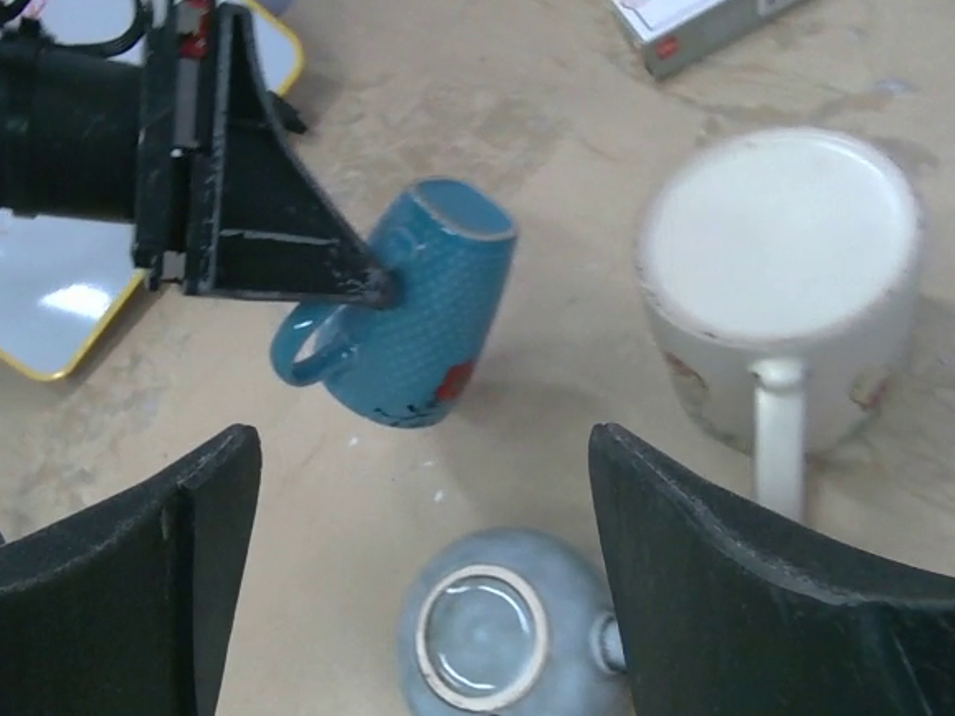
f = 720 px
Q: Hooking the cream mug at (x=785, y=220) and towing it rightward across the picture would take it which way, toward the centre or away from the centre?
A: away from the centre
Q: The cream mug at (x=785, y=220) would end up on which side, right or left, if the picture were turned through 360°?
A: right
